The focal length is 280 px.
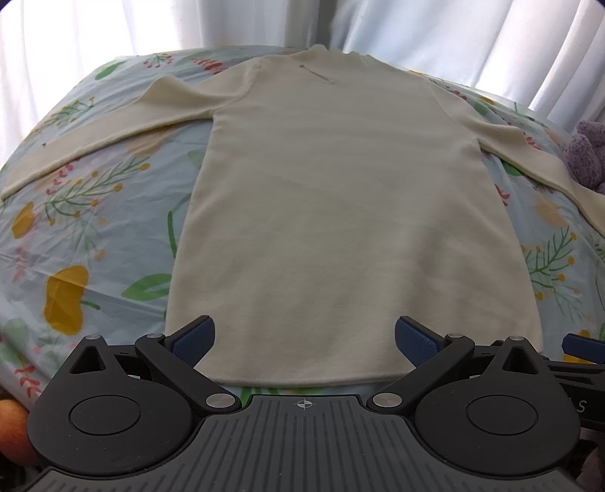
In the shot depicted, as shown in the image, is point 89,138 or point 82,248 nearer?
point 82,248

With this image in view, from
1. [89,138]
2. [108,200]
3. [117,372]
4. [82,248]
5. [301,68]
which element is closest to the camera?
[117,372]

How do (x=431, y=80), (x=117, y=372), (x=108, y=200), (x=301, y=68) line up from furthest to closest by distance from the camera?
(x=431, y=80) → (x=301, y=68) → (x=108, y=200) → (x=117, y=372)

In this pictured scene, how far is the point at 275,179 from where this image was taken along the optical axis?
29.1 cm

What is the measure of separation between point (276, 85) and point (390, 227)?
0.296m

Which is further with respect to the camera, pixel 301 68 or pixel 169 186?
pixel 301 68

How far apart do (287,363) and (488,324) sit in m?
0.194

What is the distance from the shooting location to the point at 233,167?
0.294 m

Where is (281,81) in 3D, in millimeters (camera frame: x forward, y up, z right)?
(398, 272, -38)

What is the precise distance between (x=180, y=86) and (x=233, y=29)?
0.261 metres

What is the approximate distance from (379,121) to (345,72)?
0.516 feet

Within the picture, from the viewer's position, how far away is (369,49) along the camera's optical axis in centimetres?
51.1

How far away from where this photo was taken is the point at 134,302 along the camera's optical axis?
21.6 centimetres

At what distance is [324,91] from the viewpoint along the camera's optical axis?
1.283 ft

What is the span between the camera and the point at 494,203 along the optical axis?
1.002 ft

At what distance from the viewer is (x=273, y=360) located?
0.668 feet

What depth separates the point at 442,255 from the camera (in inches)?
10.18

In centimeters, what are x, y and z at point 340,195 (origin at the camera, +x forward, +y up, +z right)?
(28.6, 5.7, 3.7)

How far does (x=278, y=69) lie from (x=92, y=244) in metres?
0.395

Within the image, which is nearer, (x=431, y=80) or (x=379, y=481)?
(x=379, y=481)

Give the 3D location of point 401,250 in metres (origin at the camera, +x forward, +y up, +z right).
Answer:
(0.254, 0.001, 0.090)

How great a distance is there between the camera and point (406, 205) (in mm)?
285

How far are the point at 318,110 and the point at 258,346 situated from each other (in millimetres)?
314
